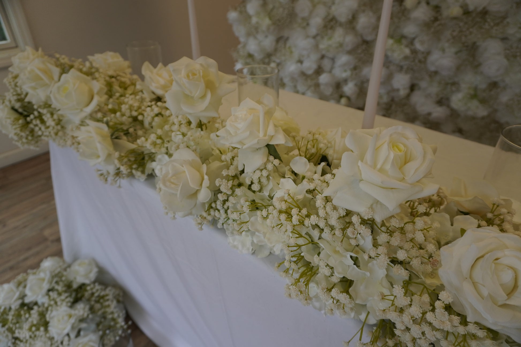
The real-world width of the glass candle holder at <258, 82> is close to 3 inches.
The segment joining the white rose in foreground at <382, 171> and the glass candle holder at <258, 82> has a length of 15 inches.
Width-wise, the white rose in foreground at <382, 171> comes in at 5 inches.
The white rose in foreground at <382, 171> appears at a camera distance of 15 inches.
